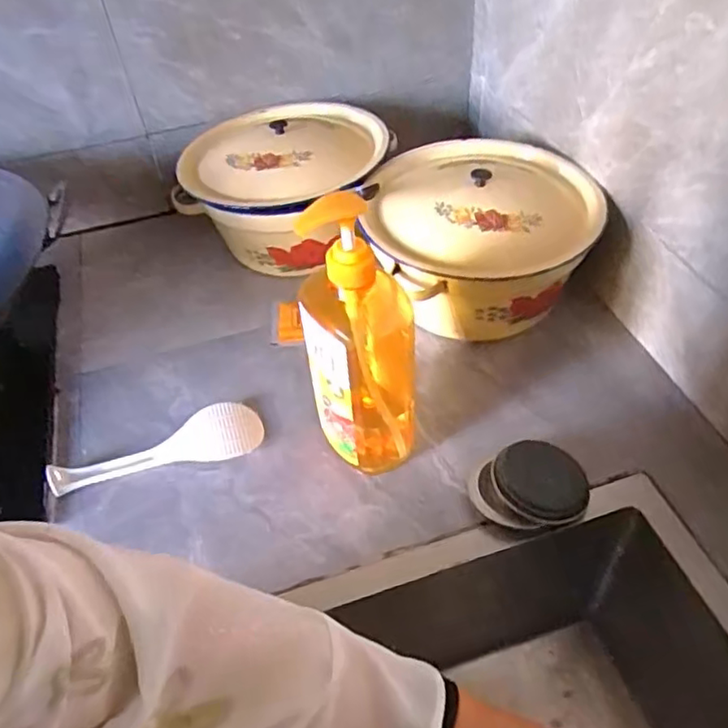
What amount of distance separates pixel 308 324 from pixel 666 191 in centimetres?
35.4

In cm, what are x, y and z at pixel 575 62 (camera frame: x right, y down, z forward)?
(22.0, -31.3, 64.6)

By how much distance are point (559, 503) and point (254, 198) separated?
1.441 ft

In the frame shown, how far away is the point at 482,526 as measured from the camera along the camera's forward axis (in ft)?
1.747

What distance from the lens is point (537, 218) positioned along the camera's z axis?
2.006 ft

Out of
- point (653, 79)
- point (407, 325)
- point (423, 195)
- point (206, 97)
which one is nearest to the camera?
point (407, 325)

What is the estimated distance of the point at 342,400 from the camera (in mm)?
530

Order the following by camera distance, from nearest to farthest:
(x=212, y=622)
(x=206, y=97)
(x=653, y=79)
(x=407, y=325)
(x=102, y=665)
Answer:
(x=102, y=665) → (x=212, y=622) → (x=407, y=325) → (x=653, y=79) → (x=206, y=97)

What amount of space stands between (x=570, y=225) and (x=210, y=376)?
0.403m

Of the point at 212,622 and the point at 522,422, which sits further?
the point at 522,422

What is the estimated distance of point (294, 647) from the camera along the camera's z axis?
0.290 meters

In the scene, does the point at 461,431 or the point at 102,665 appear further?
the point at 461,431

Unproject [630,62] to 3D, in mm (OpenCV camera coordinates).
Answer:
(242, -274, 564)

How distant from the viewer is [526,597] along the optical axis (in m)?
0.609

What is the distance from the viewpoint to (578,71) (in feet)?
2.120

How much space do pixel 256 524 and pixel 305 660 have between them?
281mm

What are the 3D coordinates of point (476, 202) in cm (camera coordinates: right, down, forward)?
(11.2, -16.1, 62.0)

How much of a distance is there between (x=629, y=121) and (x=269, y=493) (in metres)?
0.490

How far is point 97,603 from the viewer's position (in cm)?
26.1

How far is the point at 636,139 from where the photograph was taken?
589mm

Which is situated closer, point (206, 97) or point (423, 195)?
point (423, 195)

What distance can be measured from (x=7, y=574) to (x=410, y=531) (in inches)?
13.85

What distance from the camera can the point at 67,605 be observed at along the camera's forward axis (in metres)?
0.250
